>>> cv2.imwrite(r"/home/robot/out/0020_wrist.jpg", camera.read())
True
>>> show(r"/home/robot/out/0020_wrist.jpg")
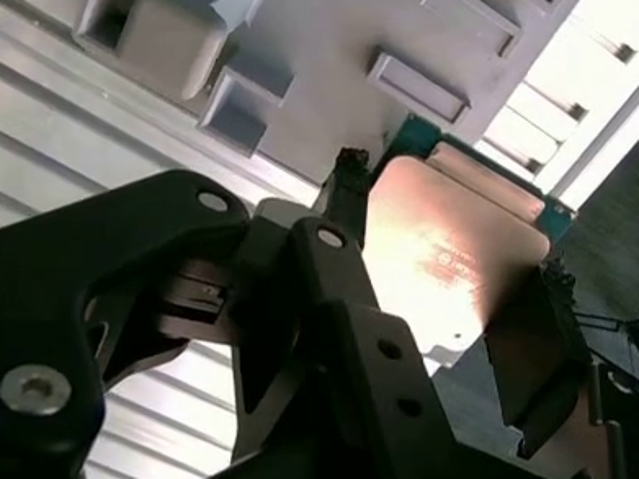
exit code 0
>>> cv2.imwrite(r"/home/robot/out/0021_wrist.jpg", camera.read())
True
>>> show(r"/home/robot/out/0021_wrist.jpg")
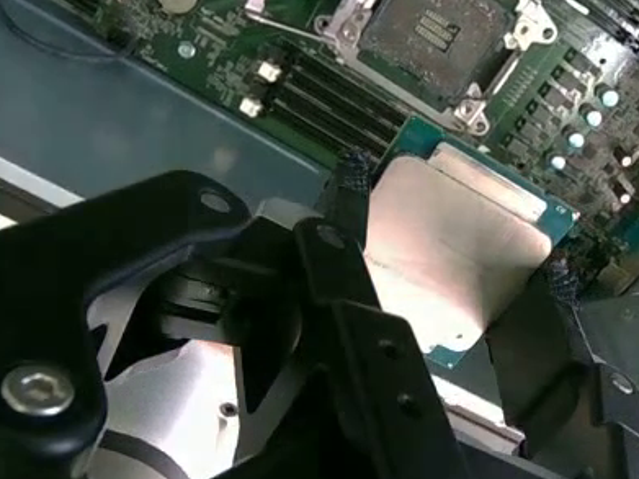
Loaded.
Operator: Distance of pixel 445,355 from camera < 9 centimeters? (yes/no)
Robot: no
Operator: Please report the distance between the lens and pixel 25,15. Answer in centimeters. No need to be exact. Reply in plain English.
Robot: It's 33 centimeters away.
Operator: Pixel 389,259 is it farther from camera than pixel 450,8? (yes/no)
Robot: no
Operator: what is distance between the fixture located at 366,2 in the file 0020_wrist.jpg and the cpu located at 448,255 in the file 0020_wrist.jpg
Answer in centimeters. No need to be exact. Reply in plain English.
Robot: 24 centimeters
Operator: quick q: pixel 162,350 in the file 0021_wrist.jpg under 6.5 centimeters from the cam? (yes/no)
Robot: no
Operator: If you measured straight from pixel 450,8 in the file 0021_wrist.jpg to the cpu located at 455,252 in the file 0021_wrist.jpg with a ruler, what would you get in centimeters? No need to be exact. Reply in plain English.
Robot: About 21 centimeters.
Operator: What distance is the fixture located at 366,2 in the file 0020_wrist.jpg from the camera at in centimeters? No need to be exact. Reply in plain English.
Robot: 35 centimeters.
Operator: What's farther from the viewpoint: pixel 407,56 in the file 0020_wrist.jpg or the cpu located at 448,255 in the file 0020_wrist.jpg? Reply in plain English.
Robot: Farther: pixel 407,56 in the file 0020_wrist.jpg
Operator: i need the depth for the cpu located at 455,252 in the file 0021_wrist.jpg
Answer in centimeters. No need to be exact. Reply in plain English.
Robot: Roughly 14 centimeters from the viewpoint.
